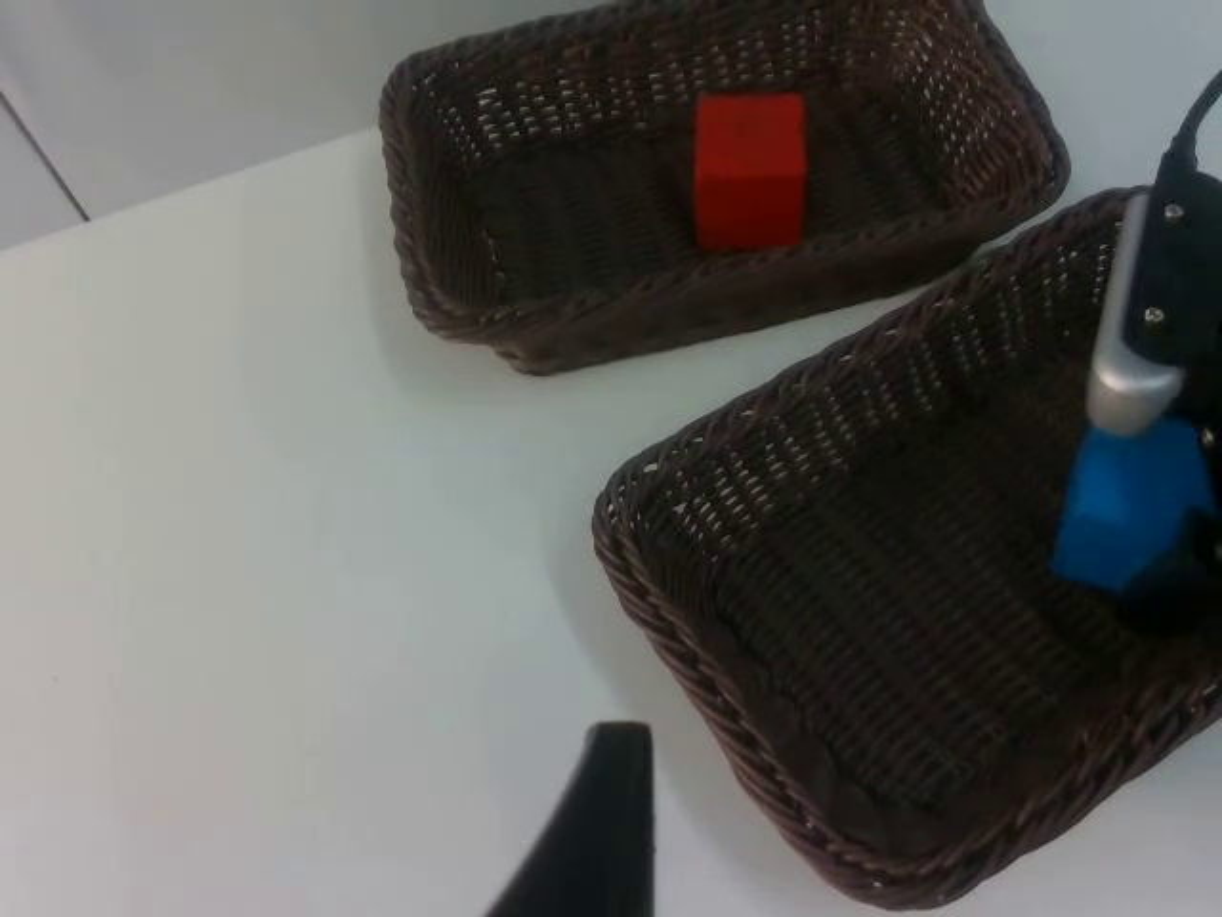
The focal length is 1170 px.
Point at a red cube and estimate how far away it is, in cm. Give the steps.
Position in the image: (749, 134)
Edge pixels: (695, 171), (806, 171)
Apparent size = 806 - 695 = 111 px
Real size ≈ 4.9 cm
Distance from the camera = focal length × real size / apparent size = 1170 × 4.9 / 111 = 51.6 cm
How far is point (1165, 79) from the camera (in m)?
0.621
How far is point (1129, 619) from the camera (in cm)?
44.8
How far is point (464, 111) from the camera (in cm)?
60.0
